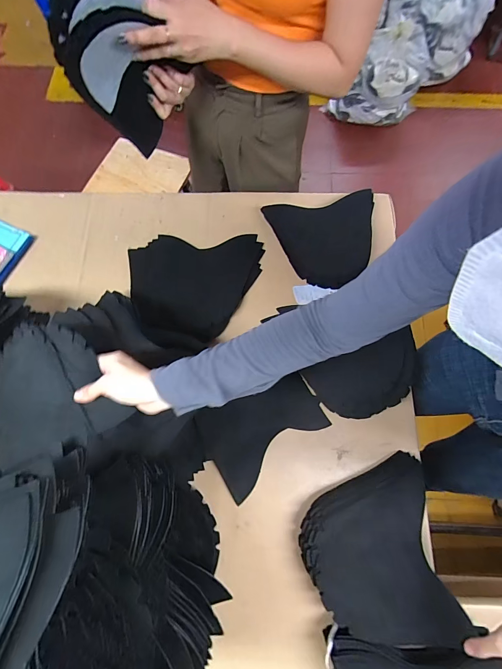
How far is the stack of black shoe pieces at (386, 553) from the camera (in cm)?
55.2
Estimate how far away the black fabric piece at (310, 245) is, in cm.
71.5
